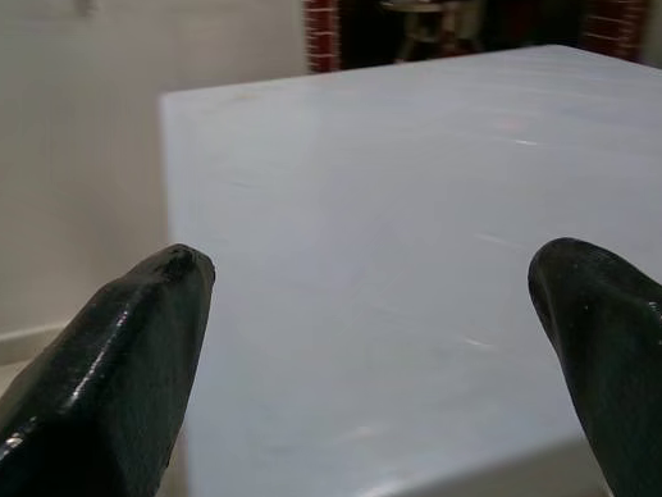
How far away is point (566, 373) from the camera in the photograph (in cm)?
9.1

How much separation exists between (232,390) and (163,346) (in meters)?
0.174

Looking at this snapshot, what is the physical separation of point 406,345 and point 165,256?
7.50 inches

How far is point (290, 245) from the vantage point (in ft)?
1.223

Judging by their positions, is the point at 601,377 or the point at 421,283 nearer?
the point at 601,377

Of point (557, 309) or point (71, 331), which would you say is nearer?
point (71, 331)

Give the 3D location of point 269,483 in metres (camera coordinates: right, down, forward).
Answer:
(-0.023, 0.089, 0.200)

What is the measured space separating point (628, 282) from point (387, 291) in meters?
0.231

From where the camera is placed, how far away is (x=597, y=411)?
0.081 metres

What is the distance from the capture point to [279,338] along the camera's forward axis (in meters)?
0.275

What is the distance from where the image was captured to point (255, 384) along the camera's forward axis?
24.5 centimetres

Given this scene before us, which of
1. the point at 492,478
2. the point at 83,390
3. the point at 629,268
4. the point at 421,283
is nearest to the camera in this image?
the point at 83,390

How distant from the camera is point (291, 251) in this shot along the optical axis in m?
0.362

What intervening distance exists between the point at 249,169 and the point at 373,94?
1.203 feet

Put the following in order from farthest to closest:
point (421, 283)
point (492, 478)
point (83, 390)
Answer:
1. point (421, 283)
2. point (492, 478)
3. point (83, 390)

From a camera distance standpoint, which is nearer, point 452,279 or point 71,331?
point 71,331

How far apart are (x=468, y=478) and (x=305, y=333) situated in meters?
0.112

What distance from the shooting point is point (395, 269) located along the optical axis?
33.2 centimetres

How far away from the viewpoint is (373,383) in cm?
24.3

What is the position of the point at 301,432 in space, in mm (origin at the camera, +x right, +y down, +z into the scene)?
(-12, 77, 220)

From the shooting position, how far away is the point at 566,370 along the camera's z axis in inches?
3.58

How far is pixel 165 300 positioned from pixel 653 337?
0.068 meters

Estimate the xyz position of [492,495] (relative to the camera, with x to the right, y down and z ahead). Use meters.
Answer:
(0.061, 0.093, 0.198)
